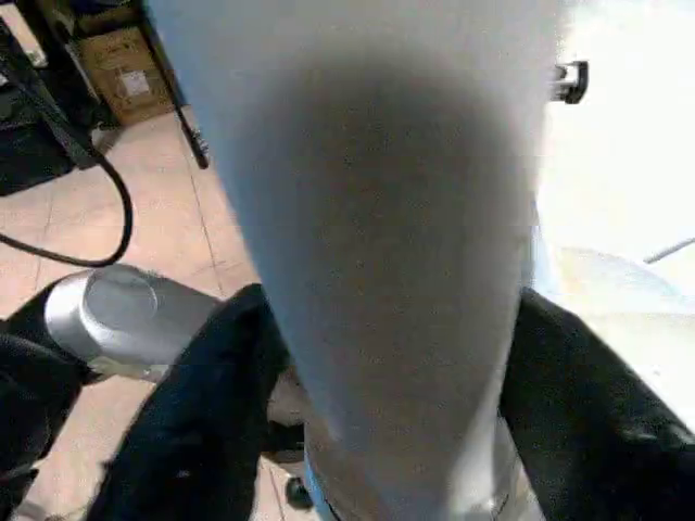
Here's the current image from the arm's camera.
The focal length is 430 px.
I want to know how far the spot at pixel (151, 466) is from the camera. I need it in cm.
5.6
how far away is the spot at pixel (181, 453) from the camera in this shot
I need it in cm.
5.8
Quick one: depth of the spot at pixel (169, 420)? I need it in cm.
6.1
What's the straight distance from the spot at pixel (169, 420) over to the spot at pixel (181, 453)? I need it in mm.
5
